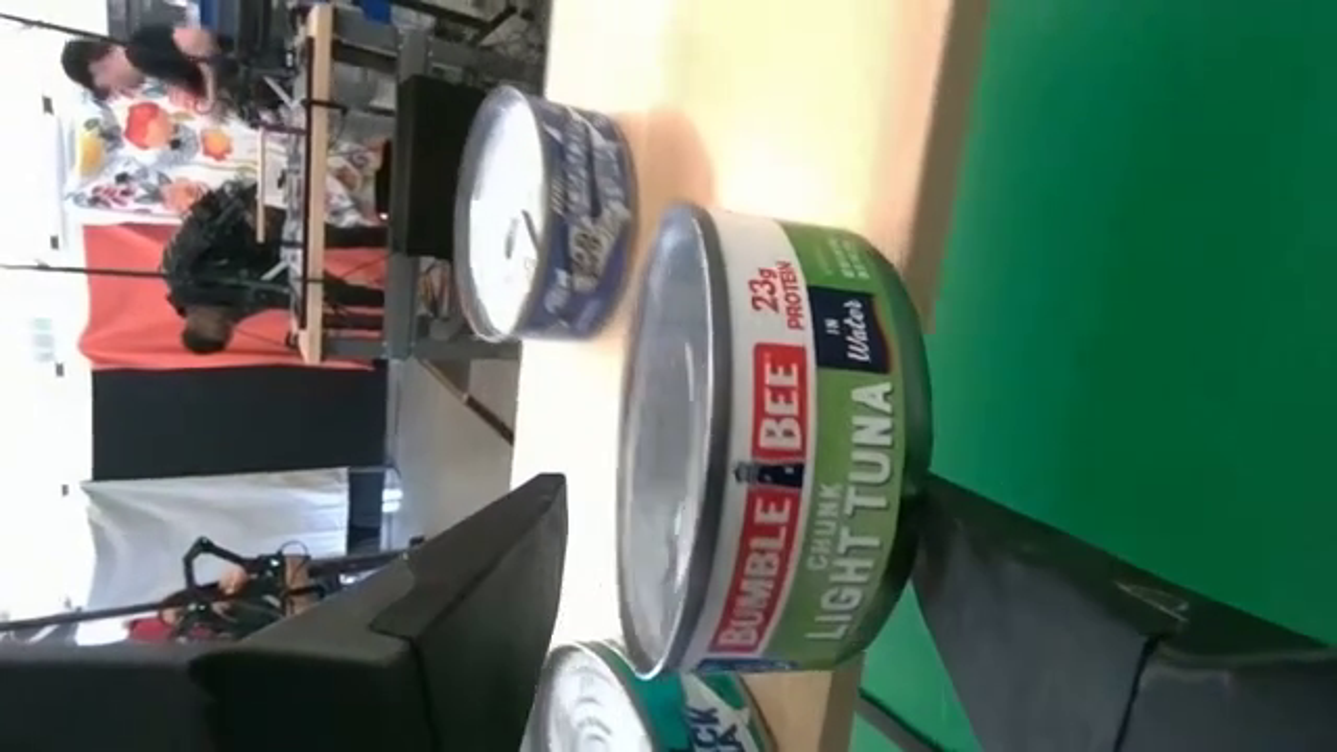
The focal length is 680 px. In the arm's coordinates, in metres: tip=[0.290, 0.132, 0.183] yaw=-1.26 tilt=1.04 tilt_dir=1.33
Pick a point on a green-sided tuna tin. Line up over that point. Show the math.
Green-sided tuna tin: pixel (773, 448)
Going straight down, the gripper lands at: (1196, 479)
Gap right in the picture ≈ 0.018 m (as if seen from straight overhead; perspective puts the point's pixel left of the landing spot)
Gap up in the picture ≈ 0.008 m
Picture right, in the arm's axes = (cos(yaw), sin(yaw)) = (cos(-1.26), sin(-1.26)) = (0.306, -0.952)
Picture up, in the arm's axes = (-sin(yaw), cos(yaw)) = (0.952, 0.306)
Move = gap right · picture right + gap up · picture up = 0.018 · (0.306, -0.952) + 0.008 · (0.952, 0.306) = (0.013, -0.015) m
Target = tip + move = (0.290, 0.132) + (0.013, -0.015) = (0.303, 0.117) m
Length of the move = √(0.013² + (-0.015)²) = 0.01985 m
Lined up before moving (within 0.02 m)? 0.01985 < 0.02, so yes
